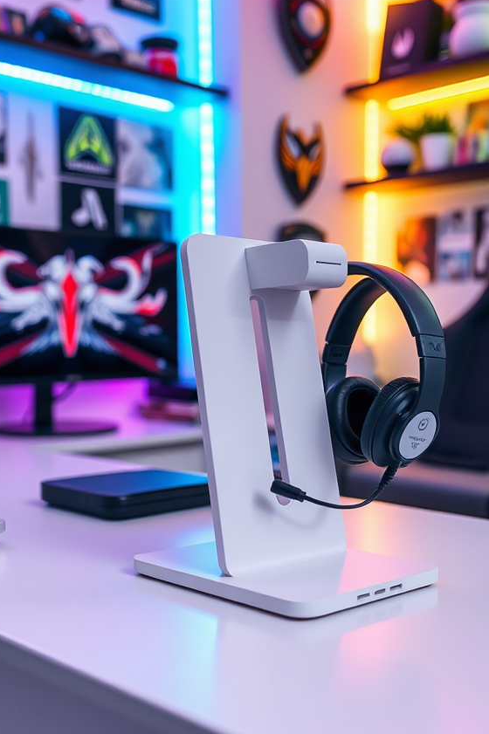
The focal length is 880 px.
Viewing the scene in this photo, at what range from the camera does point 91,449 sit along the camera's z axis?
6.91 ft

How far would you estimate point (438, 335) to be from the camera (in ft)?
2.52

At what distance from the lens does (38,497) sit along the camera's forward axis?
1240 millimetres

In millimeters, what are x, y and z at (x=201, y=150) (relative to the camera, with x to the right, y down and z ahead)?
(-153, -768, 3184)

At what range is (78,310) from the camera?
95.5 inches

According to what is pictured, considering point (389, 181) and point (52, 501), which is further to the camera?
point (389, 181)

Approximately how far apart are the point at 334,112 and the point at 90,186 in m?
1.11

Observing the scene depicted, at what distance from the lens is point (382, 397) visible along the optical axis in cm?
77

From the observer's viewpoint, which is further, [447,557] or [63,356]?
[63,356]

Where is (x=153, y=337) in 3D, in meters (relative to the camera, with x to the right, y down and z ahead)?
(-0.27, -0.08, 2.59)

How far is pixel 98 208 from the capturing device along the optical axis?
2.91 m

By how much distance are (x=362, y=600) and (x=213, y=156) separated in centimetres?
264

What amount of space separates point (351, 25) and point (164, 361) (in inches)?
69.7

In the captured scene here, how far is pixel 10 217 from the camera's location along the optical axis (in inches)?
106

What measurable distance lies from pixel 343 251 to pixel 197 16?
2.70m

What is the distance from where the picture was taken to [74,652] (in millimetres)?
607

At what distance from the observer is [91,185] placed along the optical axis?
2.89 m

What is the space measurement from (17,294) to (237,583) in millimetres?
1722

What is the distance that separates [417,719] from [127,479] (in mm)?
770

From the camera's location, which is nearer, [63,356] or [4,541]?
[4,541]

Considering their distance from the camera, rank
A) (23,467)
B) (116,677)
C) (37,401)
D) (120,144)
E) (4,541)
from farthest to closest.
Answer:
(120,144), (37,401), (23,467), (4,541), (116,677)

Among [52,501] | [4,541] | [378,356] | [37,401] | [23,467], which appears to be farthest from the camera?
[378,356]

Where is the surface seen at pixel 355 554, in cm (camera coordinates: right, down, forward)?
(11, 19, 85)
